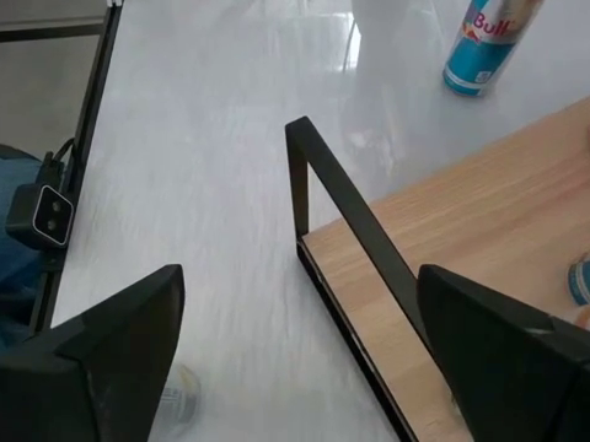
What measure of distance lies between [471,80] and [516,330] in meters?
0.38

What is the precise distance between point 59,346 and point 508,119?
0.43 m

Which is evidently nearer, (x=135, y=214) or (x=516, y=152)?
(x=516, y=152)

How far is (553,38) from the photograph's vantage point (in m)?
0.44

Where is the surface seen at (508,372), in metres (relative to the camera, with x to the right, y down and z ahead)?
(0.041, 0.029, 0.080)

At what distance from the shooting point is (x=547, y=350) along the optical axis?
7.1 cm

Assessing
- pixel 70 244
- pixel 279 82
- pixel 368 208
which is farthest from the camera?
pixel 279 82

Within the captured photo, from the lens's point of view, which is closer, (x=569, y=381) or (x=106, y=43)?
(x=569, y=381)

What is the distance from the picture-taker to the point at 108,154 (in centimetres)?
39.5

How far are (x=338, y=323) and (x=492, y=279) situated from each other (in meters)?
0.11

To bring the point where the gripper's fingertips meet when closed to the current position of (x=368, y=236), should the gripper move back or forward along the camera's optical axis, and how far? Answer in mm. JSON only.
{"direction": "forward", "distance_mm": 50}

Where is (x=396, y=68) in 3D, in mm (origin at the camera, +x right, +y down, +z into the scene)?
(106, -162, 432)

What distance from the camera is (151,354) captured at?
0.08 meters

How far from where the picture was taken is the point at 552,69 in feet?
1.39

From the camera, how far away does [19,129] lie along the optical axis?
147.3 cm

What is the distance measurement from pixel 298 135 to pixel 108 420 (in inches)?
5.55

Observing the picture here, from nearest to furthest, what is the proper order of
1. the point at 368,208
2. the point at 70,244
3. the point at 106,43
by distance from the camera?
1. the point at 368,208
2. the point at 70,244
3. the point at 106,43

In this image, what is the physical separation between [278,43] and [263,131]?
125 mm

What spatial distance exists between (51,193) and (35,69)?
168.0 cm

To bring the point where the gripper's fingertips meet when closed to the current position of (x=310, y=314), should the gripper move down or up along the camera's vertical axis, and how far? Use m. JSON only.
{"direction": "down", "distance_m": 0.057}

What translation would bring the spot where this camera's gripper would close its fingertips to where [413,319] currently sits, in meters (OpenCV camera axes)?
(0.039, 0.016, 0.035)

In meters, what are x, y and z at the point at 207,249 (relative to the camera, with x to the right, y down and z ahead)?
(-0.078, 0.025, 0.348)

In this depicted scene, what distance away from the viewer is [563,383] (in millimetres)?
68

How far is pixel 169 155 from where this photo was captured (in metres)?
0.39

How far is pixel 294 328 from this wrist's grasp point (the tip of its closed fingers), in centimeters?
21.9

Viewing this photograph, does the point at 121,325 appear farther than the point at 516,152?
No

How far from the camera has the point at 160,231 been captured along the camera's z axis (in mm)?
357
